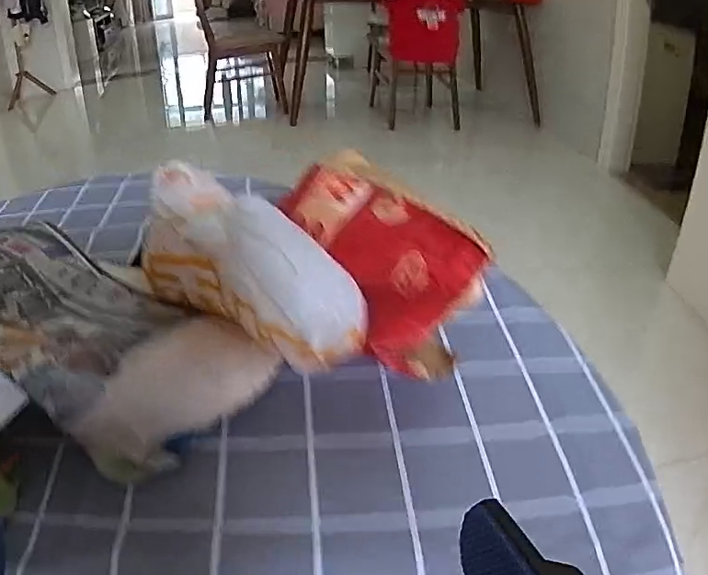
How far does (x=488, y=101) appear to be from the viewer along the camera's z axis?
3543 mm

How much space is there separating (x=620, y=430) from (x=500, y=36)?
3.596 metres

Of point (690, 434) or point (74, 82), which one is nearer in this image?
point (690, 434)

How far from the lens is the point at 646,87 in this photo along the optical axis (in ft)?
7.943

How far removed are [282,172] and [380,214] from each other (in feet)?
6.974

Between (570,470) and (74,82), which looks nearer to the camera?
(570,470)

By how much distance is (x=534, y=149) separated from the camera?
2782mm

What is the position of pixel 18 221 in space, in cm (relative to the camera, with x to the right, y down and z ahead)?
(-23.6, -5.3, 35.5)

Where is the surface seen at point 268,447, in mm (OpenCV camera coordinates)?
(-31, 59, 202)

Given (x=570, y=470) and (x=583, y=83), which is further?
(x=583, y=83)

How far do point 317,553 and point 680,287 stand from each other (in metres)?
1.894

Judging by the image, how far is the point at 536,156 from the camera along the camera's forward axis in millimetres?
2682

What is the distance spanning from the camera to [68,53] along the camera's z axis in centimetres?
373.1

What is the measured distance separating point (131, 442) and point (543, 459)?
15.4 centimetres

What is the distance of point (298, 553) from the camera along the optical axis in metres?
0.165

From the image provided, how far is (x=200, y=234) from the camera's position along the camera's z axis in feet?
0.656

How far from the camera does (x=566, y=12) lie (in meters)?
2.592

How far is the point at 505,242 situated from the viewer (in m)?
1.882

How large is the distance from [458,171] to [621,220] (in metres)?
0.730

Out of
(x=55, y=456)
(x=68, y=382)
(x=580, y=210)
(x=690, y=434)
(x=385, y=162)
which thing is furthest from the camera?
(x=385, y=162)

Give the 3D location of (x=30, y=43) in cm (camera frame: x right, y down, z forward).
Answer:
(-232.3, -194.4, 352.2)

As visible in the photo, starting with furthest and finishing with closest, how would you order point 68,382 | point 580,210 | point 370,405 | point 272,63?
point 272,63, point 580,210, point 370,405, point 68,382

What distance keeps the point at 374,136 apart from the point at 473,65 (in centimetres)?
139.9
